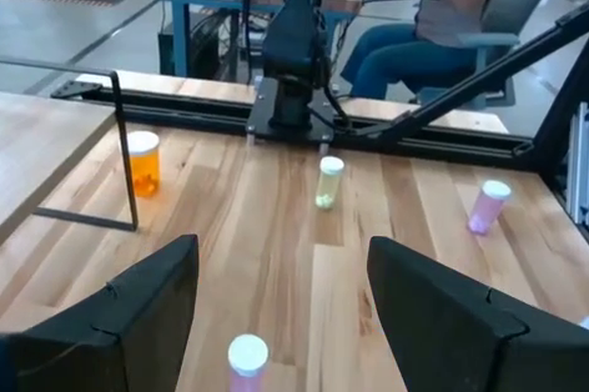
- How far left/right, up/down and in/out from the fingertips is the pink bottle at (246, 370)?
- 1.6 centimetres left / 14.5 centimetres down / 10.7 centimetres forward
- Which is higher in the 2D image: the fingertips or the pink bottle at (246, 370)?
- the fingertips
